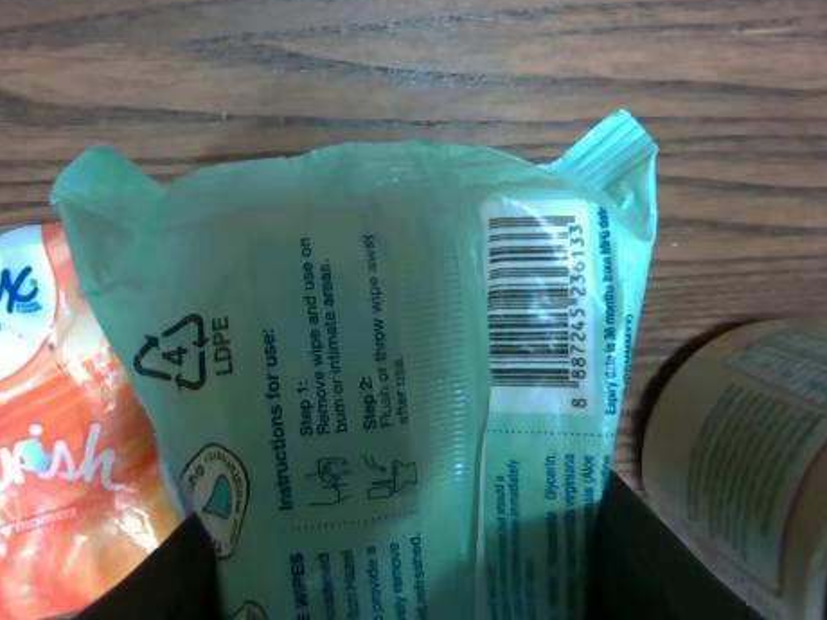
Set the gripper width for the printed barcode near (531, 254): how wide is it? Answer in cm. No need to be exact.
approx. 1 cm

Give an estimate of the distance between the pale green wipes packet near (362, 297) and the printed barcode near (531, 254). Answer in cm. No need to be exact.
approx. 2 cm

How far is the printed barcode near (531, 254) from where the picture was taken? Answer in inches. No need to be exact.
approx. 3 in

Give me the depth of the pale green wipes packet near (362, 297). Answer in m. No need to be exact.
approx. 0.07 m

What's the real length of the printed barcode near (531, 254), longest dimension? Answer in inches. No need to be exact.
approx. 1 in

